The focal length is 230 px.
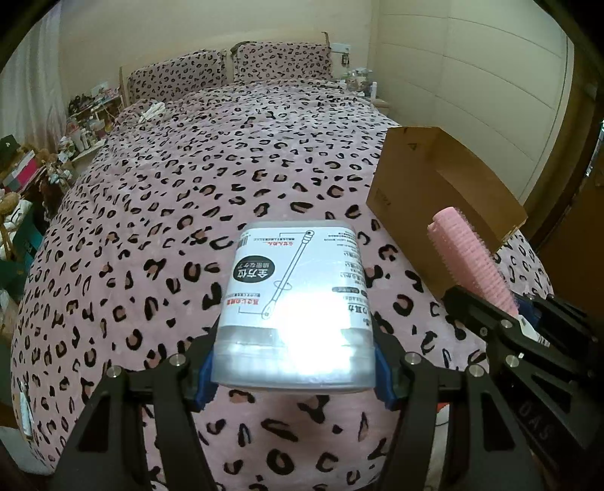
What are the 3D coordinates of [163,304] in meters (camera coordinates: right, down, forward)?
(-0.198, 0.080, 0.300)

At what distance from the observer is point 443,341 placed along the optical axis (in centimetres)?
27.2

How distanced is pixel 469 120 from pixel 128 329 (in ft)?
5.184

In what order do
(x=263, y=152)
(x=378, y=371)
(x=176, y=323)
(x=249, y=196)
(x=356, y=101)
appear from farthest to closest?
(x=356, y=101), (x=263, y=152), (x=249, y=196), (x=176, y=323), (x=378, y=371)

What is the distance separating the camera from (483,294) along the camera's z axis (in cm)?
9.4

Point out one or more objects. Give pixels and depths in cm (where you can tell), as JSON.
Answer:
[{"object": "clear plastic cotton swab box", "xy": [298, 298]}, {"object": "pink leopard-print cover", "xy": [227, 170], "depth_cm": 50.6}]

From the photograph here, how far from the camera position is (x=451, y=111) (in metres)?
0.940

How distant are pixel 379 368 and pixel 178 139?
87.0 centimetres

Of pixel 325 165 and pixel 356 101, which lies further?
pixel 356 101

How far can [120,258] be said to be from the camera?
0.343 metres

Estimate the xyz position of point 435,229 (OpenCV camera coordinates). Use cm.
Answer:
(8.4, -1.3, 12.0)

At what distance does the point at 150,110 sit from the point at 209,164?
94.1 centimetres

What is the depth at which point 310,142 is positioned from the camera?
1.955ft

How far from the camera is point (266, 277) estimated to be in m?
0.091

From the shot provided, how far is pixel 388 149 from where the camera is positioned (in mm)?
309

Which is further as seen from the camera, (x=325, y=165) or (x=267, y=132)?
(x=267, y=132)

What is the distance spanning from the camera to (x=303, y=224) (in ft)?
0.353

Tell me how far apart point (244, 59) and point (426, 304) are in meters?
1.737
